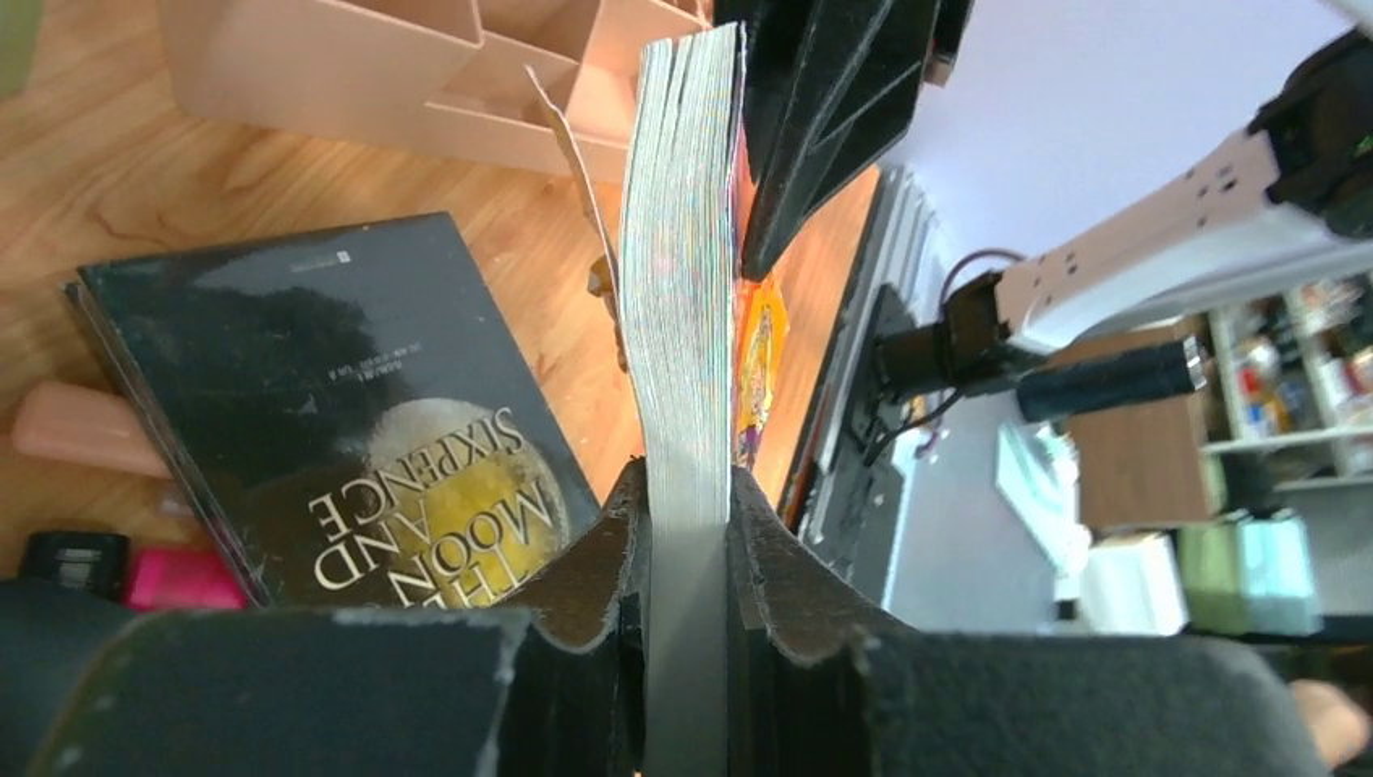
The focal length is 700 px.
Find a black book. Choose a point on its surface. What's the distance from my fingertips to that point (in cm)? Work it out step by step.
Where the fingertips would meet: at (692, 477), depth: about 14.9 cm
Black book: at (326, 421), depth: about 25.5 cm
Forward = object depth - fingertip depth = 25.5 - 14.9 = 10.6 cm
Right of the fingertips: about -13.5 cm
Down from the fingertips: about -0.8 cm
Straight-line distance = sqrt(forward^2 + right^2 + down^2) = sqrt(10.6^2 + (-13.5)^2 + (-0.8)^2) = 17.2 cm
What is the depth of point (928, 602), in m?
0.640
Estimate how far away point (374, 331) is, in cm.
28.1
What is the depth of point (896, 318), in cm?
69.7
